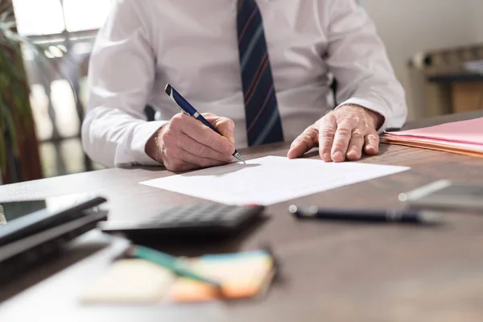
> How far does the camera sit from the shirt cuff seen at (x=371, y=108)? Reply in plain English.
The camera is 122.4 centimetres from the shirt cuff seen at (x=371, y=108).
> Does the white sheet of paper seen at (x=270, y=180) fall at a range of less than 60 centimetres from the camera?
Nope.
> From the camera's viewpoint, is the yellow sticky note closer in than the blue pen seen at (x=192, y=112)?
Yep.
